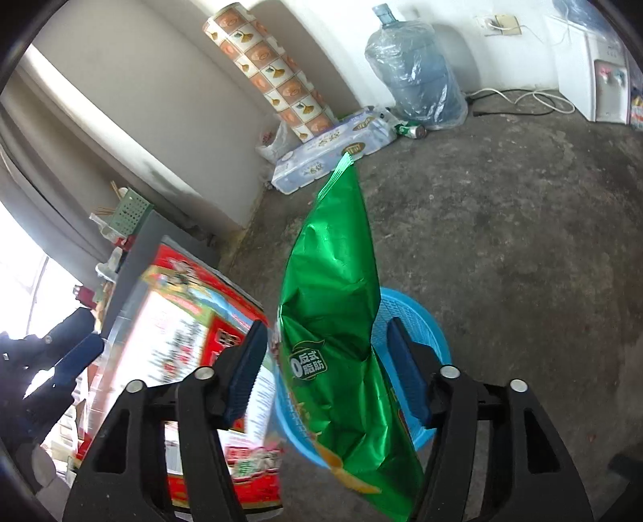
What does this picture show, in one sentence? A black robotic gripper is positioned around a shiny green packet above a blue basket in a room with a grey floor and pale walls.
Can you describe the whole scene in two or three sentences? A shiny green snack-style bag is held up between black gripper fingers, in front of a blue plastic basket on a dark grey floor. To the left are colourful red packages and a grey curtain by a bright window. Along the wall in the background are a large clear-blue water jug, a patterned roll and a white appliance that looks like a water dispenser.
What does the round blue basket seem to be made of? Plastic
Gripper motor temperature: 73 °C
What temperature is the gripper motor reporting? The gripper motor is reporting 73 °C.
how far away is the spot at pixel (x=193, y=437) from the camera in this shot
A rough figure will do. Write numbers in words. Five centimetres
